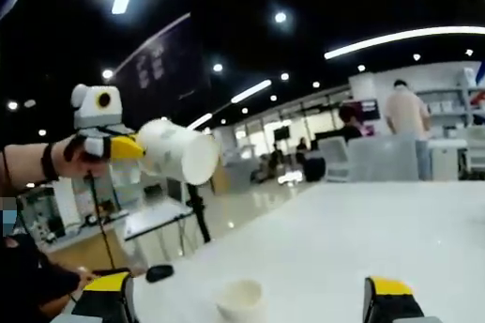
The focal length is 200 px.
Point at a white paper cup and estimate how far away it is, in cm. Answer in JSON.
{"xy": [181, 154], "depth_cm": 18.1}
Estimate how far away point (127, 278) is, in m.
0.092
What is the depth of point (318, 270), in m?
0.426
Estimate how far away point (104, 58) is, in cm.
190.3
